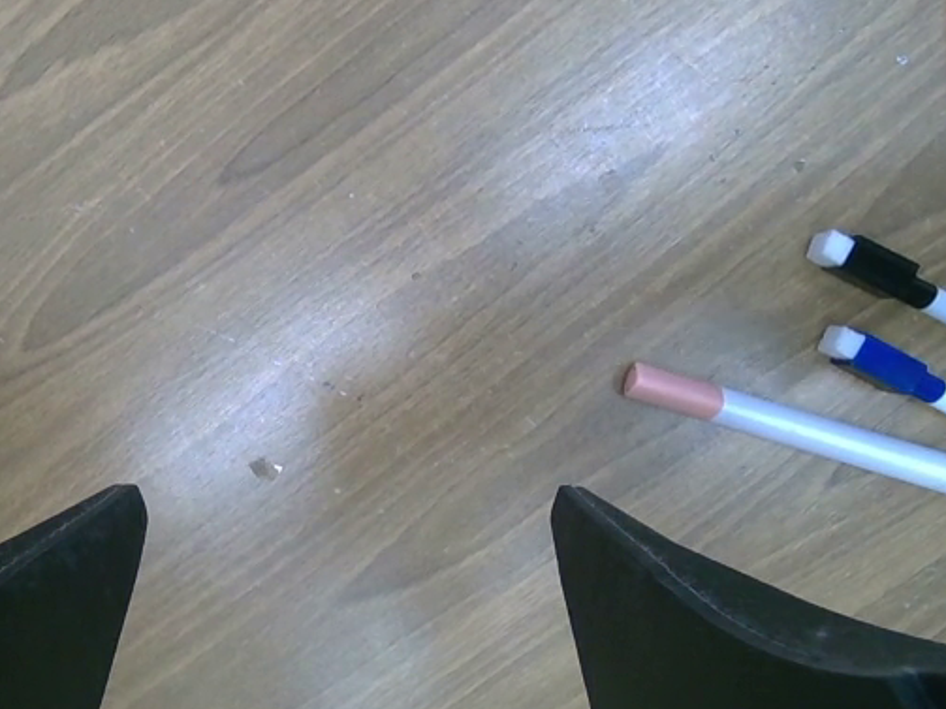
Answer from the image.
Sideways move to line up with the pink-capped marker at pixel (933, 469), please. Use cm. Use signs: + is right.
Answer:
19.2
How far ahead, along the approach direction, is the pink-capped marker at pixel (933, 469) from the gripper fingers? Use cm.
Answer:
6.0
